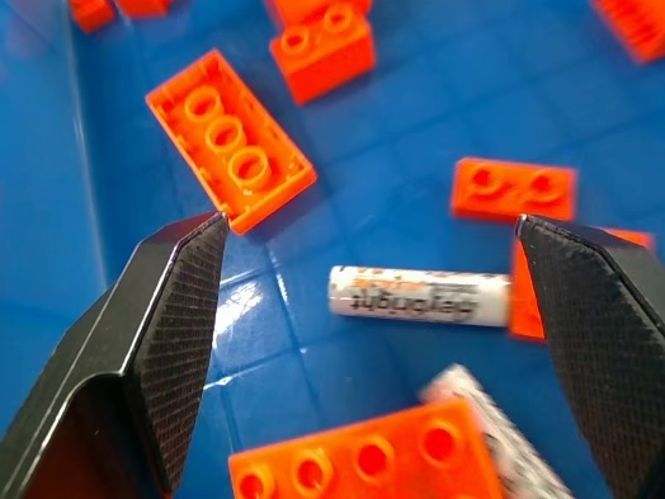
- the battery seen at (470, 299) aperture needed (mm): 14
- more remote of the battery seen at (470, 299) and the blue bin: blue bin
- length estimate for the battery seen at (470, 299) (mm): 50
